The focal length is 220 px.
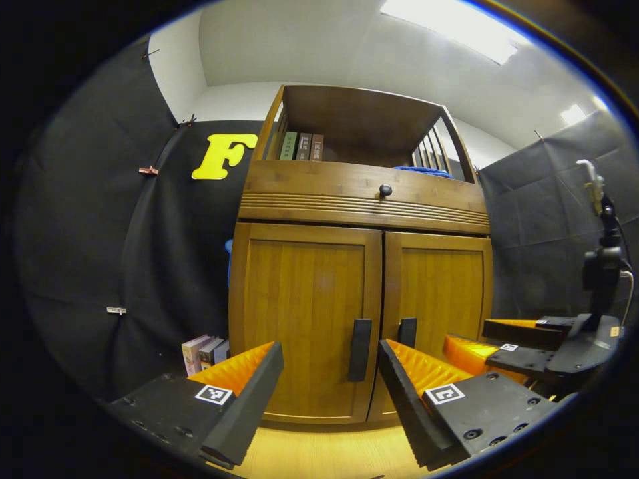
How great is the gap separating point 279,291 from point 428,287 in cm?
28.4

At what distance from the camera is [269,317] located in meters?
0.351

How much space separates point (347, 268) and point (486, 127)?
3075mm

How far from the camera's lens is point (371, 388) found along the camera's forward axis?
1.049ft

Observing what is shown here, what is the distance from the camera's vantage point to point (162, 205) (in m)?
0.771

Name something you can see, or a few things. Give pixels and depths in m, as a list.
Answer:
- dark vertical handle (360, 350): 0.310 m

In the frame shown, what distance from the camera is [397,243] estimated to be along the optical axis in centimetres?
38.1

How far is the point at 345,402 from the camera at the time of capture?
0.316m

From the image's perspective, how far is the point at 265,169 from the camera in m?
0.422

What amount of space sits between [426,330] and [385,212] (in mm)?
285

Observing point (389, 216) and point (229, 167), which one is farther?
point (229, 167)

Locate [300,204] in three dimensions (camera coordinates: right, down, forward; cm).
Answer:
(-3.6, -7.5, 39.8)

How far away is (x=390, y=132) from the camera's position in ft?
2.484

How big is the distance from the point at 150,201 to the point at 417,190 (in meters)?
1.064

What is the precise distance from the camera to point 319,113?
694mm

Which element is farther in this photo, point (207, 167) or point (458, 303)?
point (207, 167)

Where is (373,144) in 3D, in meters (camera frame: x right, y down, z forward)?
(0.239, -0.491, 0.851)

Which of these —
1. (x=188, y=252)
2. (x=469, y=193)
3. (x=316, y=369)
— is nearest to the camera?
(x=316, y=369)
